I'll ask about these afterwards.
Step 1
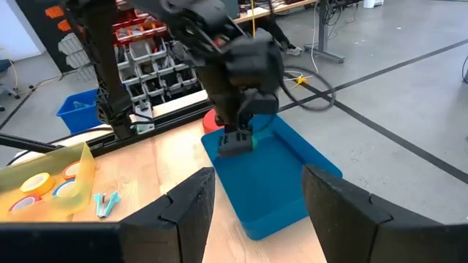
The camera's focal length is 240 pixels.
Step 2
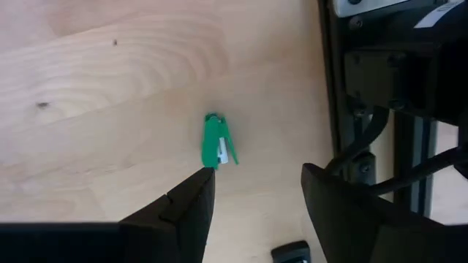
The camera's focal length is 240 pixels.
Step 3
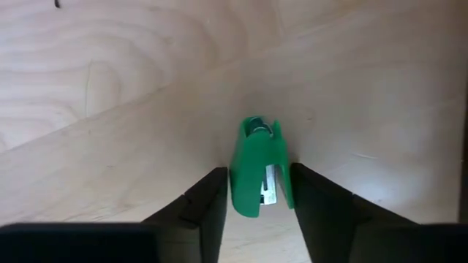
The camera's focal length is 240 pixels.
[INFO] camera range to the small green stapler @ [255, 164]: 0.1m
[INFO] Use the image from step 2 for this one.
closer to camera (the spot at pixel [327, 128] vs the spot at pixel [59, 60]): The spot at pixel [59, 60]
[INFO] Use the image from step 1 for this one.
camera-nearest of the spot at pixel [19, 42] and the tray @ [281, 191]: The tray @ [281, 191]
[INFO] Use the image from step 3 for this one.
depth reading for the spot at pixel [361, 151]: 0.1m
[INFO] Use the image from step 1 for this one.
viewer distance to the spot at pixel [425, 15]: 3.7m
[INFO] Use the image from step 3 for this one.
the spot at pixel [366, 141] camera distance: 0.1m
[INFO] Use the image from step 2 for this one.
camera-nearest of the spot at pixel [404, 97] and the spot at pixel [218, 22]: The spot at pixel [404, 97]
